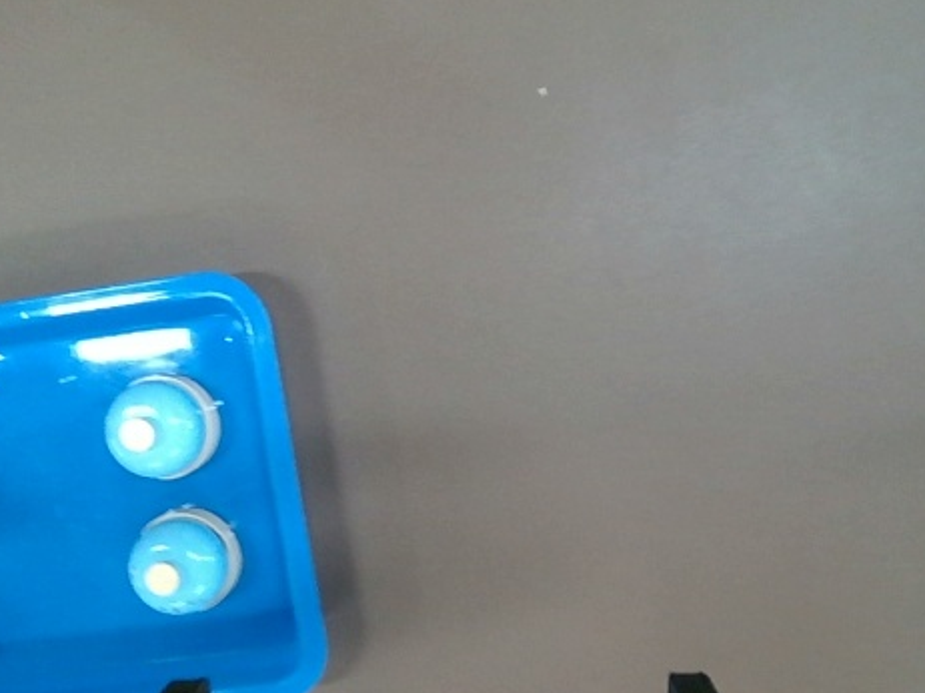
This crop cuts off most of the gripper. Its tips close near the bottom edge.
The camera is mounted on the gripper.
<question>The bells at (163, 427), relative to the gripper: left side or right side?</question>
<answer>left</answer>
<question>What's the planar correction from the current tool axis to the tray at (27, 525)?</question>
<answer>left 287 mm; down 55 mm</answer>
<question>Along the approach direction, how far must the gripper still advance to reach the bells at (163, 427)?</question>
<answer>288 mm</answer>
